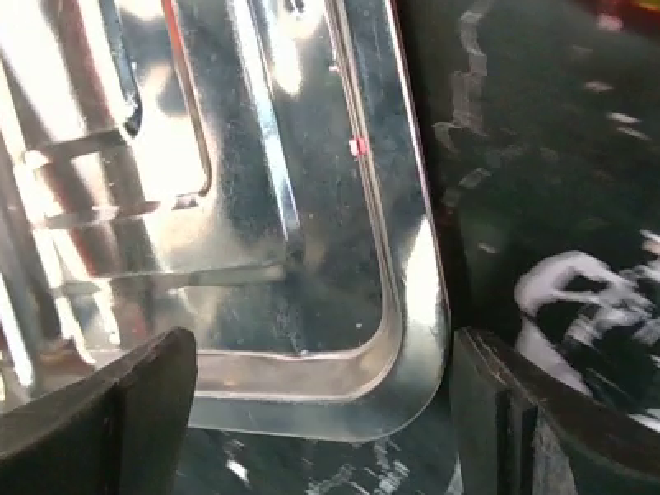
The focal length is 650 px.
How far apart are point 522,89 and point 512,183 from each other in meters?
0.019

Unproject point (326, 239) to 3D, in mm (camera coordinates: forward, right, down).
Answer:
(163, -1, -2)

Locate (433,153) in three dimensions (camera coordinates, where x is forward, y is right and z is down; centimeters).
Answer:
(14.4, 2.3, -2.1)

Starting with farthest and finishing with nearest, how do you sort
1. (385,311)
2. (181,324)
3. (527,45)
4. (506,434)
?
(181,324) → (385,311) → (527,45) → (506,434)

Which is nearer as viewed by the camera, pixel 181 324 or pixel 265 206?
pixel 265 206

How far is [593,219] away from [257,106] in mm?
83

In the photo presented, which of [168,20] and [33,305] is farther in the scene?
[33,305]

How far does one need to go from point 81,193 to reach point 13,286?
0.153 feet

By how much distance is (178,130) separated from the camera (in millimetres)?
174

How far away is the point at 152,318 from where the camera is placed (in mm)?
201

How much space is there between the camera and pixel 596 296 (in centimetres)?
13.4

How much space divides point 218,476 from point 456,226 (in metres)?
0.124

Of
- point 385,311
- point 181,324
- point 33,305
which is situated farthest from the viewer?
point 33,305

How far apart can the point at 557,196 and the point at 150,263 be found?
118mm

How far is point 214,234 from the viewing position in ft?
0.589

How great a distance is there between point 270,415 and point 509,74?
11.1 cm

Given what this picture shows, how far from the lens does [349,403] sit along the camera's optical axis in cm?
16.8

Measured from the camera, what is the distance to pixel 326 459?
0.186 metres

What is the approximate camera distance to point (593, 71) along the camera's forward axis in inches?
4.83

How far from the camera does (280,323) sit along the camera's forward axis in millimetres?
178

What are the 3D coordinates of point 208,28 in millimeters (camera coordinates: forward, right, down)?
(160, -30, -53)

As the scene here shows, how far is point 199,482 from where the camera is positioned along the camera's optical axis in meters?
0.220

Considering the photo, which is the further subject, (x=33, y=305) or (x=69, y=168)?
(x=33, y=305)
